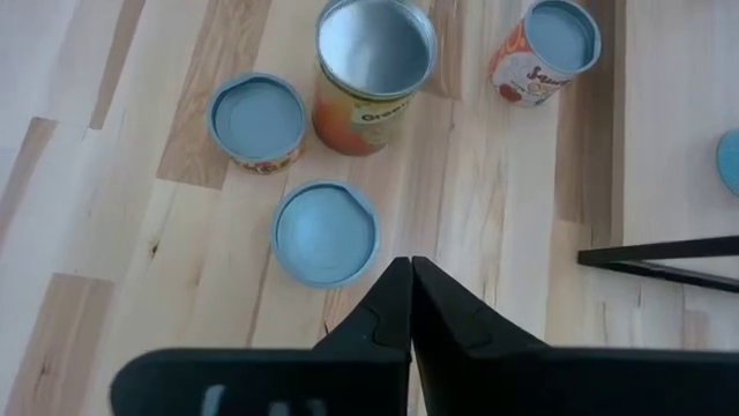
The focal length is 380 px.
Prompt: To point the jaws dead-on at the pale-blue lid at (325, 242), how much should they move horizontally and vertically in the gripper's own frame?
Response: Left by 4.1 centimeters, down by 4.3 centimeters

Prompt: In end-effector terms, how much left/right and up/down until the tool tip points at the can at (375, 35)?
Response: Left by 1.0 centimeters, up by 7.4 centimeters

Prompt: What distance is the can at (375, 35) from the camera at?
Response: Around 21.1 centimeters

